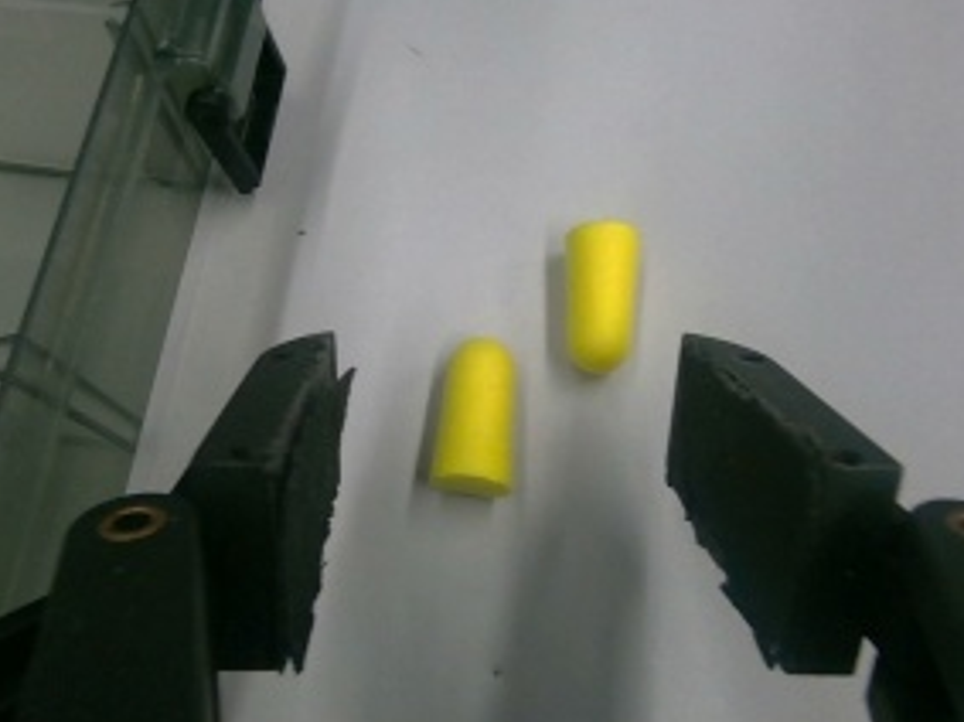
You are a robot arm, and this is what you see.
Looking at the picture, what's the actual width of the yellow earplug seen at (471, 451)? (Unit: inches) 0.5 in
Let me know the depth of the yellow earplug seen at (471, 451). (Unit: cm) 10.9 cm
